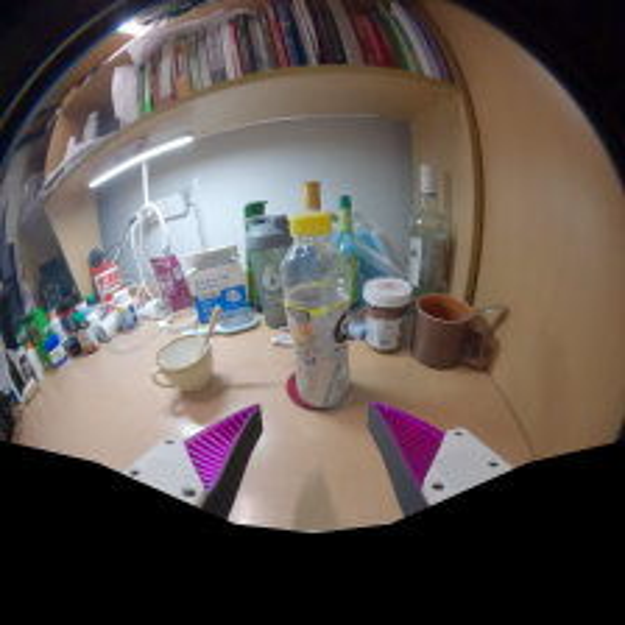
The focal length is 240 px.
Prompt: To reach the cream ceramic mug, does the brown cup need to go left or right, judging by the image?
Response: left

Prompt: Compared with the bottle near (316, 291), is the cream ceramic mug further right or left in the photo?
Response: left

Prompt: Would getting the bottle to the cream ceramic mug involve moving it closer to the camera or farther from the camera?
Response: farther

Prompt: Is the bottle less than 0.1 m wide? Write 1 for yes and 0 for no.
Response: 1

